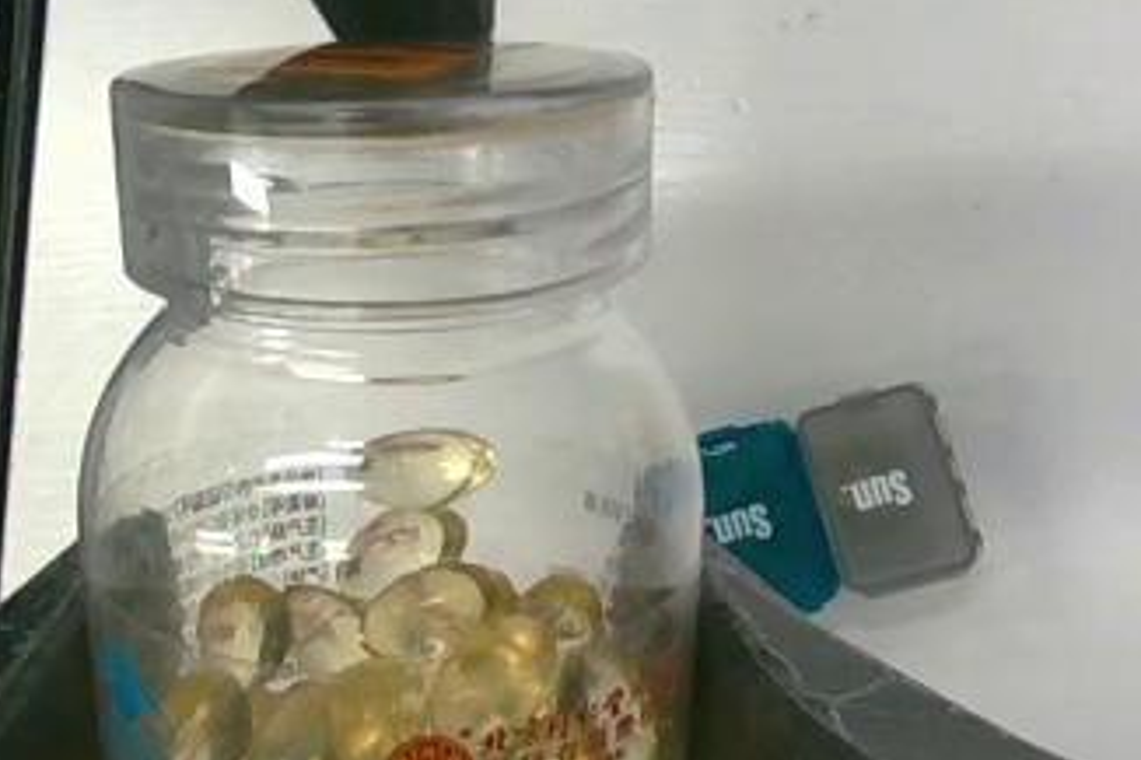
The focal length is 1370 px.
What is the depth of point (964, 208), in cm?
29.8
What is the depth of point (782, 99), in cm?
31.0
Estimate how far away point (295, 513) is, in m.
0.090
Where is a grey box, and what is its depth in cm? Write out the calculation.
Pixel: (883, 467)
Edges: (857, 394), (920, 583)
Apparent size = √((920 - 857)² + (583 - 394)²) = 199 px
Real size ≈ 3.9 cm
Depth = focal length × real size / apparent size = 1370 × 3.9 / 199 = 26.8 cm
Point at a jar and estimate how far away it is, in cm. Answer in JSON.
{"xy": [393, 474], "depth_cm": 8.8}
